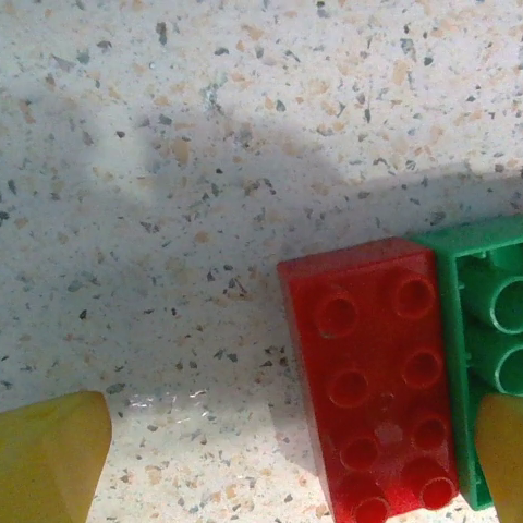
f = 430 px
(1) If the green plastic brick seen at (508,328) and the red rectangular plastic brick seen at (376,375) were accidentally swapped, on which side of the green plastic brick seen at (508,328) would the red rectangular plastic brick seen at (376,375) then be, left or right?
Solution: right
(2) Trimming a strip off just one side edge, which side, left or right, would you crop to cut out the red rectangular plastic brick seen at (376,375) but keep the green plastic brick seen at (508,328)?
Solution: left
